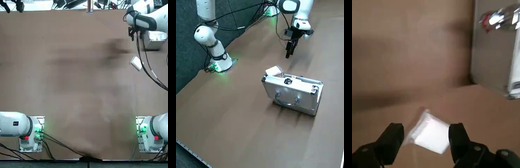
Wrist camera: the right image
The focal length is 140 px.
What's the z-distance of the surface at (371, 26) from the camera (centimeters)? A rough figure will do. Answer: 23 cm
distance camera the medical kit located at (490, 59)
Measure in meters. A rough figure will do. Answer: 0.25 m
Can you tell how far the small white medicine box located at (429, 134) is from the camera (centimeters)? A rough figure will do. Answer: 31 cm
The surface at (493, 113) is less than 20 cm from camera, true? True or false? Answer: false
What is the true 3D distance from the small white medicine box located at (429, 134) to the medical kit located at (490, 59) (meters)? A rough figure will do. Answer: 0.21 m
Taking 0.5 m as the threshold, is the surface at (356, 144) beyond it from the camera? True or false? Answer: false
